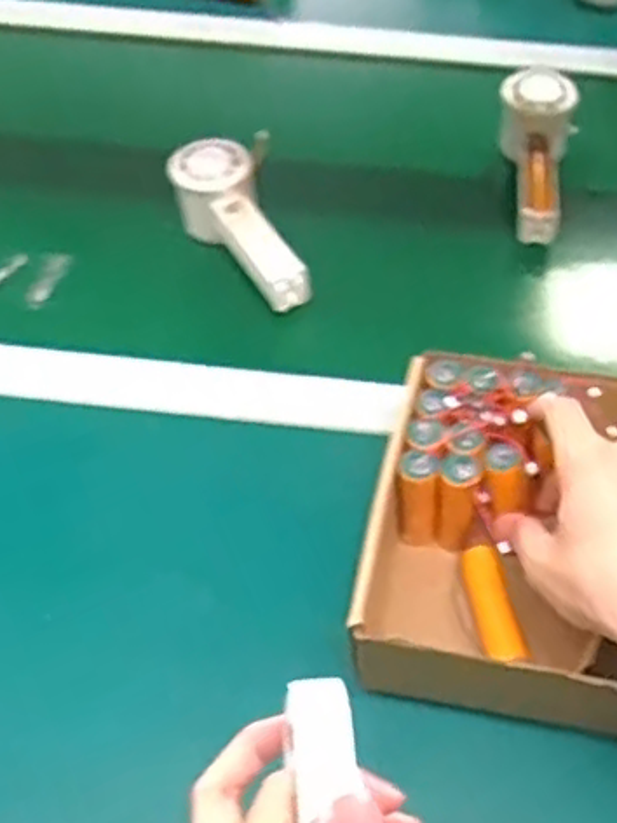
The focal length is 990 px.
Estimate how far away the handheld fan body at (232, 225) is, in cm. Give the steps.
Edges: (225, 138), (276, 313)
Physical span ≈ 13.3 cm
Span in pixels = sqrt((276 - 225)^2 + (313 - 138)^2) = 182 px
Depth = focal length * physical span / span in pixels = 990 * 13.3 / 182 = 72.3 cm
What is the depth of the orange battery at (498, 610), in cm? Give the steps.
Edges: (472, 546), (509, 663)
Physical span ≈ 6.9 cm
Span in pixels = sqrt((509 - 472)^2 + (663 - 546)^2) = 123 px
Depth = focal length * physical span / span in pixels = 990 * 6.9 / 123 = 55.5 cm
